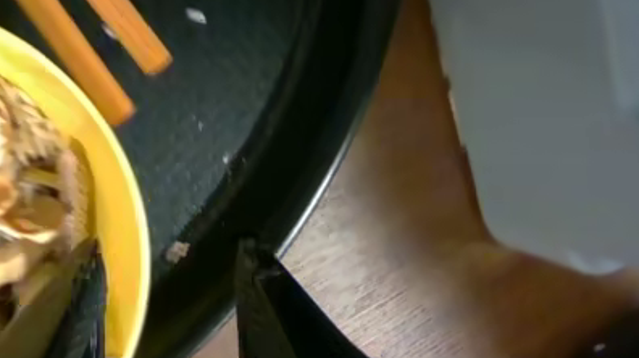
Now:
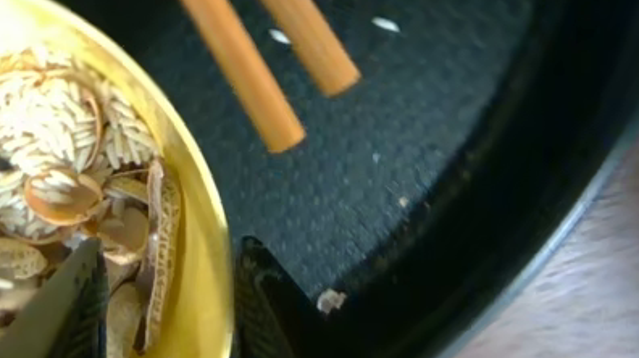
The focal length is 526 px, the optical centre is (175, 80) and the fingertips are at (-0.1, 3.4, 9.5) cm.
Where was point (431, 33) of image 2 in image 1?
[231, 20]
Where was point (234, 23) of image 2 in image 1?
[69, 25]
